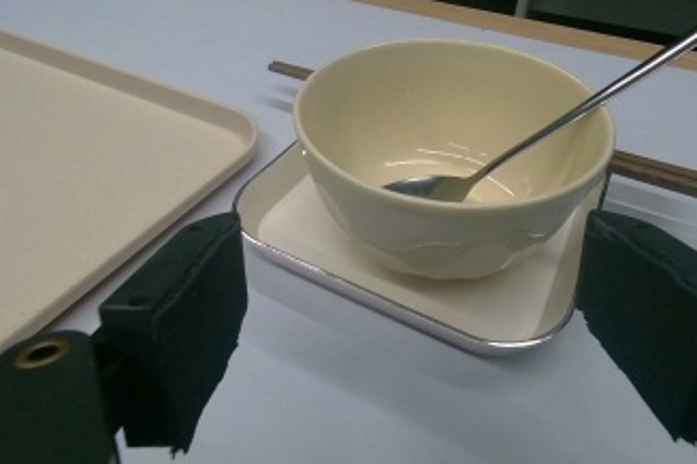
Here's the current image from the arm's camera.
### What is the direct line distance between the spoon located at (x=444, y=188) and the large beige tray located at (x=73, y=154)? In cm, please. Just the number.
21.0

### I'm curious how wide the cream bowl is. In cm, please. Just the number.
10.1

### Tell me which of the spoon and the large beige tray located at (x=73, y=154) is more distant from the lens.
large beige tray

